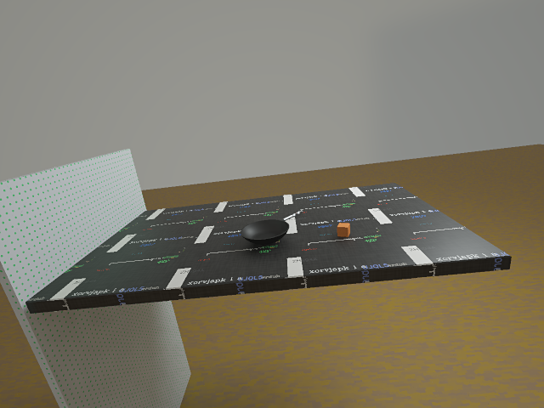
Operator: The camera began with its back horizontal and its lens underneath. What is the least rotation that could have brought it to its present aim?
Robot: 72°
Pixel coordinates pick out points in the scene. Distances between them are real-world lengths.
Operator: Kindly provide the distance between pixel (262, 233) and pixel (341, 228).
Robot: 8.1 in
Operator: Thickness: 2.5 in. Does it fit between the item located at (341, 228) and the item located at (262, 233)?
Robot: Yes
